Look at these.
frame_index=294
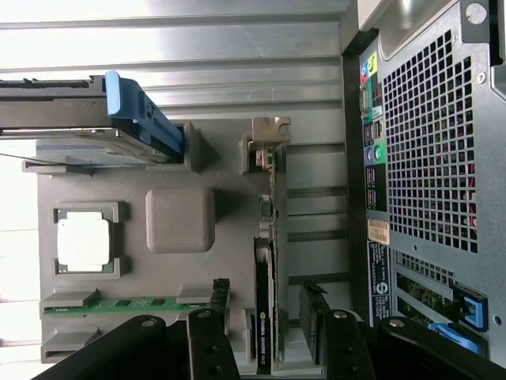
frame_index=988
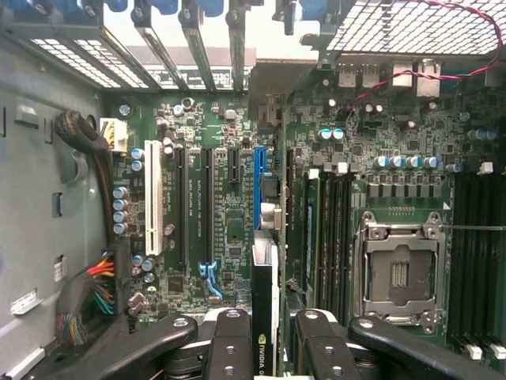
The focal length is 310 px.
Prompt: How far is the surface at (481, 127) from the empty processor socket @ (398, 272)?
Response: 14 cm

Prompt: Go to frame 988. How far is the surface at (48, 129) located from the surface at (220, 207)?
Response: 12 cm

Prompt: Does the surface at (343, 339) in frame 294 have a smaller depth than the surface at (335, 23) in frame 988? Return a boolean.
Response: true

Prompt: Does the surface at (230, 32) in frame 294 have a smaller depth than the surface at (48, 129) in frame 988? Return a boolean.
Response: false

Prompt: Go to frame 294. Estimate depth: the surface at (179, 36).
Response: 28 cm

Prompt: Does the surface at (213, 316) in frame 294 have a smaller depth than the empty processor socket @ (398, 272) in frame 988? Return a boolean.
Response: true

